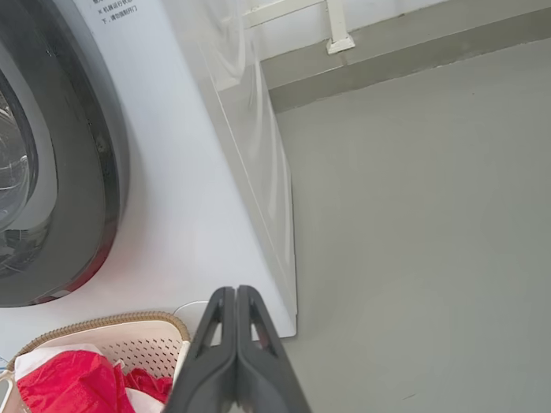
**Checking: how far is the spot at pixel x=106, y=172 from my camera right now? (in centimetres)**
Roughly 31.4 cm from the viewpoint.

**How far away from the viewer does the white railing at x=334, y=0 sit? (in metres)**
Roughly 1.039 m.

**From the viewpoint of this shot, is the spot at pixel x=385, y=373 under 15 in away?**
no

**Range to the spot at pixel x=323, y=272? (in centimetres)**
About 64.4 cm.

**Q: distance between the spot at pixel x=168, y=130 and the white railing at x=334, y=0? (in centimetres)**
Best guess: 87.1 cm.

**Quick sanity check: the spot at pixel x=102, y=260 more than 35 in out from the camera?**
no

